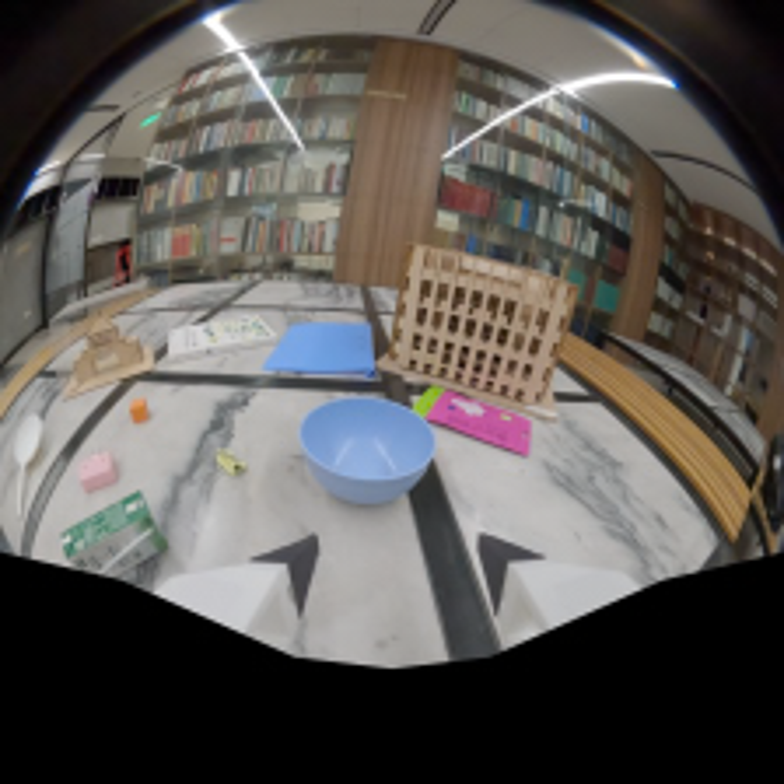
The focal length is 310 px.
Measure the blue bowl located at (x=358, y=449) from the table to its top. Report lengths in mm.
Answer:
Approximately 75 mm
